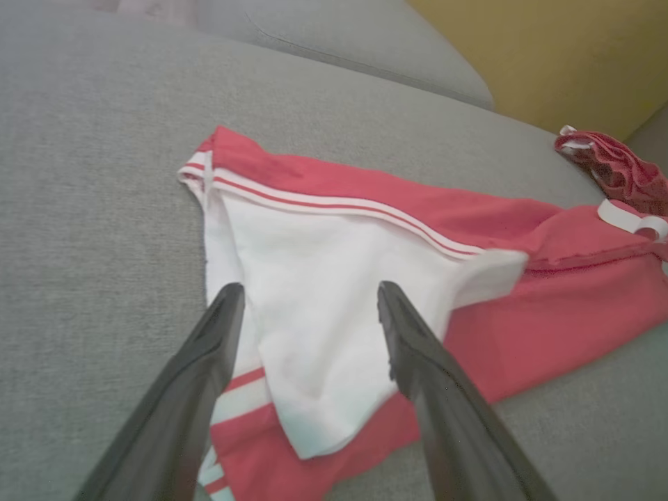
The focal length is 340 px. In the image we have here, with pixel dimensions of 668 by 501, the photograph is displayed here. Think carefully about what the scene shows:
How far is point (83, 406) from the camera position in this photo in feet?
0.36

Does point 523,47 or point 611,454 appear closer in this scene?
point 611,454

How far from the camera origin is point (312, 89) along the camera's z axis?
1.025 ft

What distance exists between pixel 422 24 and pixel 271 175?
2.824ft

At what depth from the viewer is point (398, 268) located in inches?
7.02

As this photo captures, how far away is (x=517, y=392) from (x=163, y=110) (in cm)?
27.2

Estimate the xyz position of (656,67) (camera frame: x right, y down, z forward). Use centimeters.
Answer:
(61.7, -35.0, 66.8)

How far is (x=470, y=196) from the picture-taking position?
9.96 inches

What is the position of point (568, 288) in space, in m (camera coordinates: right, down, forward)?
(0.162, 0.026, 0.242)

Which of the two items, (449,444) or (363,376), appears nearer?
(449,444)

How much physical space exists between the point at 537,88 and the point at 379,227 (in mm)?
733

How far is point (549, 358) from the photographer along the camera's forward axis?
207 millimetres

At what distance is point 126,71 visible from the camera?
0.23 meters

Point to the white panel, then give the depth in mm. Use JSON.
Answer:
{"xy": [316, 335], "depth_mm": 143}

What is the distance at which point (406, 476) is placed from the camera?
144mm

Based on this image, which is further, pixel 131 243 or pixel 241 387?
pixel 131 243

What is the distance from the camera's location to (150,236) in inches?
6.13

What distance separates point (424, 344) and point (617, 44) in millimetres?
823
